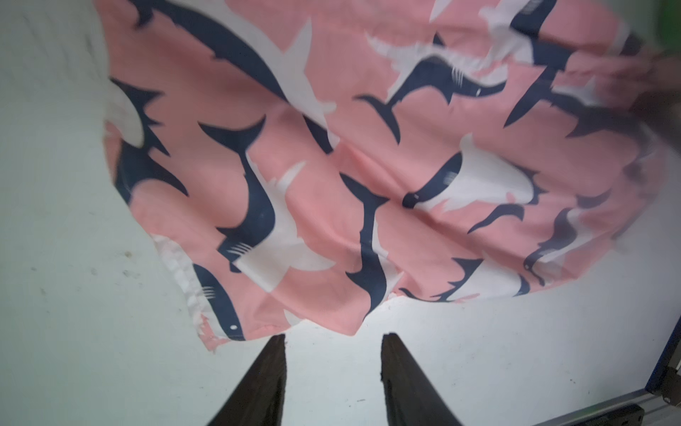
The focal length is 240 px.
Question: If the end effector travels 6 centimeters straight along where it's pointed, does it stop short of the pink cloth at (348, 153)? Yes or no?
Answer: Yes.

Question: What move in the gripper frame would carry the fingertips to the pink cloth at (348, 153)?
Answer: 1.0 centimeters right, 3.7 centimeters up, 13.9 centimeters forward.

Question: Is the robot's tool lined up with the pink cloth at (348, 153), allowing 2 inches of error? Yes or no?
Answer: Yes.

